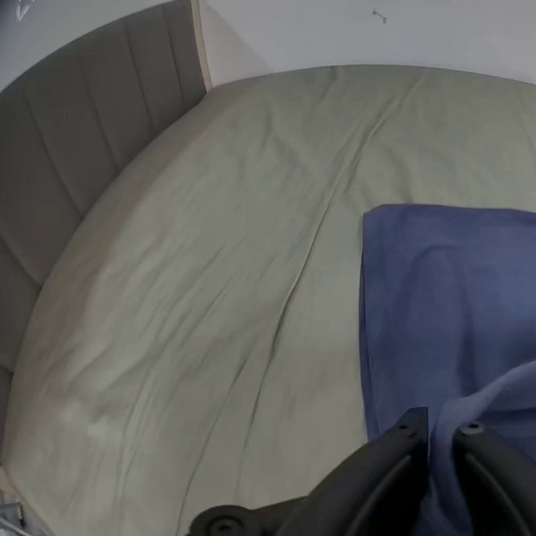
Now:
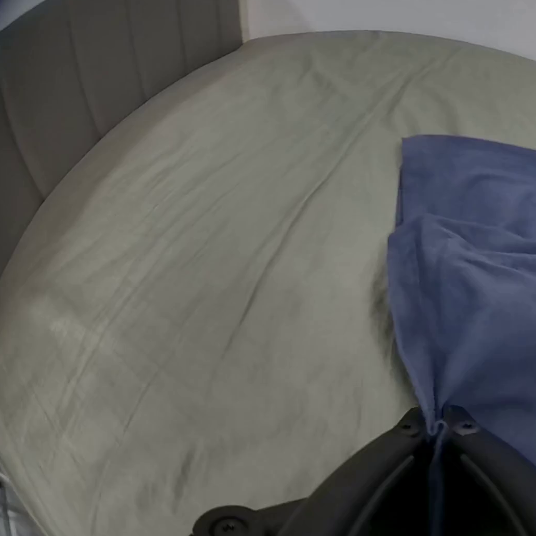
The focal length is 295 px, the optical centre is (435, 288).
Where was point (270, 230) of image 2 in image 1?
[261, 337]
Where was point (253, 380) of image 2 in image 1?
[274, 464]
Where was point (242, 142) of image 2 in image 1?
[218, 236]
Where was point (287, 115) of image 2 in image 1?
[255, 199]
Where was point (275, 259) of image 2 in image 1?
[269, 364]
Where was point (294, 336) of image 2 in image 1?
[297, 429]
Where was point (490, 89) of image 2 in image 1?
[446, 131]
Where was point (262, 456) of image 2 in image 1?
hidden
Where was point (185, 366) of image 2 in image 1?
[219, 458]
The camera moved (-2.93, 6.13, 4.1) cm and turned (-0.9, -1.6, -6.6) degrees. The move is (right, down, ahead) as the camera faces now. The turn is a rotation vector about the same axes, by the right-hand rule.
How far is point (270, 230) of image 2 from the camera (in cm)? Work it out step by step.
Same point in image 1: (261, 337)
Lens distortion: too large to triangulate
Depth ~ 18.4 cm
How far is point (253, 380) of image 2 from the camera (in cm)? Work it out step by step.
Same point in image 1: (274, 464)
Lens distortion: too large to triangulate
Depth ~ 13.0 cm
